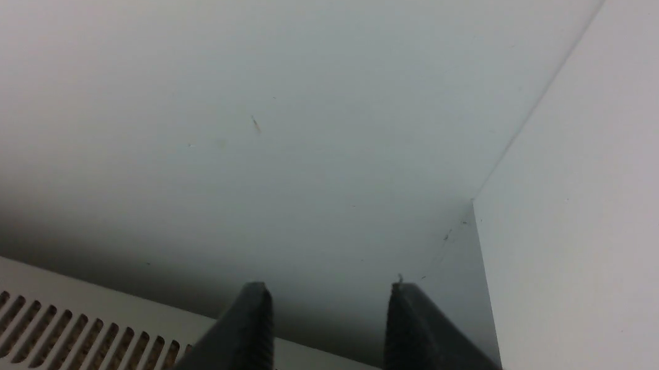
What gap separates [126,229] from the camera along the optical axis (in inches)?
27.39

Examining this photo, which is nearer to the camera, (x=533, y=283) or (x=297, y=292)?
(x=533, y=283)

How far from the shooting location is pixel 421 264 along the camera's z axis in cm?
69.4

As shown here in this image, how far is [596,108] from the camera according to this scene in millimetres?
490

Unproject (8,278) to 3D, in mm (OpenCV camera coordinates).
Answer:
(-368, 108, 638)

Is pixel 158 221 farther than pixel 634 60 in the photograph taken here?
Yes

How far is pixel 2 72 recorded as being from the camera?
0.589 meters

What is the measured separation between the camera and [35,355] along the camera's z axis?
0.580 m

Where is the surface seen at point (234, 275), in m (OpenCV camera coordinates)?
(-0.124, 0.119, 0.727)

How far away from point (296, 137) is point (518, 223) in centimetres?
24.4

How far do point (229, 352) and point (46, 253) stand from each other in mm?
735

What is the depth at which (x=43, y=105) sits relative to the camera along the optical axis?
0.607 m

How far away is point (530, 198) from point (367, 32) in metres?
0.223

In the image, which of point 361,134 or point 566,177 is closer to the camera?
point 566,177

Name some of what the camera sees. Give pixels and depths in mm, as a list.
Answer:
- white vented panel [43, 328]: 612 mm

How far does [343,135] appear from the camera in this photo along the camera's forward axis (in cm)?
60.5

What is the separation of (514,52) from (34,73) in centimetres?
49.0

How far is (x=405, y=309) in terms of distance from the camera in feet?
0.336
